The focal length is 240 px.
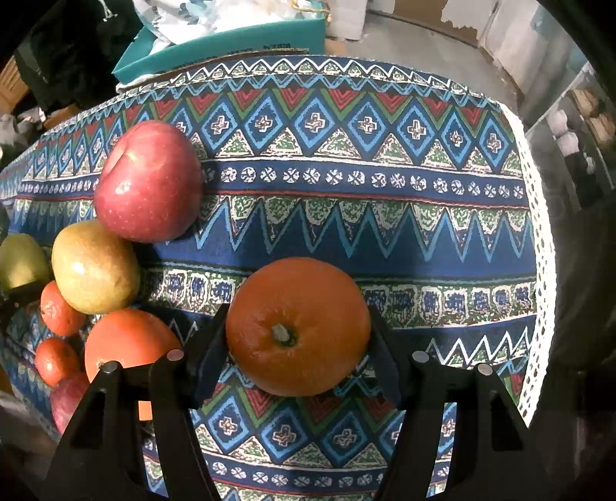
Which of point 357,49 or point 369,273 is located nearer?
point 369,273

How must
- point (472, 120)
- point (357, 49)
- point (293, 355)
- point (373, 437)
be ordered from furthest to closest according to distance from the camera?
point (357, 49) → point (472, 120) → point (373, 437) → point (293, 355)

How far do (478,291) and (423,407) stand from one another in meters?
0.103

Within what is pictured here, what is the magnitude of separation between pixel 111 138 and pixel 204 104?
0.104m

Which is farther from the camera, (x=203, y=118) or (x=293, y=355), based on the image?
(x=203, y=118)

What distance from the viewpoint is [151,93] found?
14.5 cm

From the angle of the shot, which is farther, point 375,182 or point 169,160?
point 375,182

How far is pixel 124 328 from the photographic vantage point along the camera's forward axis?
0.308ft

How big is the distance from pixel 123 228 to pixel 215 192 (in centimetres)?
6.8

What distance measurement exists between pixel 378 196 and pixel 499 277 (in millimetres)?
100

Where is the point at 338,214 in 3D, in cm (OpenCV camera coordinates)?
(2.5, -2.1, 14.1)

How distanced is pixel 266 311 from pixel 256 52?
35.3 centimetres

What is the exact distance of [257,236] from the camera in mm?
144

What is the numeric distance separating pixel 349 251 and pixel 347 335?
62mm

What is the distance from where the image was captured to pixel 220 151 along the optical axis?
15.3 cm

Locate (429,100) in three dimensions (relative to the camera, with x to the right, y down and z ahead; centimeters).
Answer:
(10.0, -11.3, 13.4)

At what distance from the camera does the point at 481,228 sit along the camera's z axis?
123 mm

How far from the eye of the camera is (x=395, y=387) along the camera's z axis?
65mm

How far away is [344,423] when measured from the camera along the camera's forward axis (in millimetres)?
113

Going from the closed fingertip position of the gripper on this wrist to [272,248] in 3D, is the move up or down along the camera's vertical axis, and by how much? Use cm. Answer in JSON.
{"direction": "up", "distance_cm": 3.7}

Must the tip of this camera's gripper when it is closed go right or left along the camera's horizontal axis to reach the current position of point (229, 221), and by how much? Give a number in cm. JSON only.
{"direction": "left", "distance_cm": 4.5}

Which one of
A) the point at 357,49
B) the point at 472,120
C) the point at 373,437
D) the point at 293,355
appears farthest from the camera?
the point at 357,49

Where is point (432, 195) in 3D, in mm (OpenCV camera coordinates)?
(88, -35, 135)

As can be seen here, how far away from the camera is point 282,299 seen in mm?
87

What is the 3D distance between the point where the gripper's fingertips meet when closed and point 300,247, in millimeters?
39

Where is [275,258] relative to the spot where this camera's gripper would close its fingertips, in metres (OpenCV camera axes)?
(-0.014, -0.031, 0.011)

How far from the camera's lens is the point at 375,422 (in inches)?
4.34
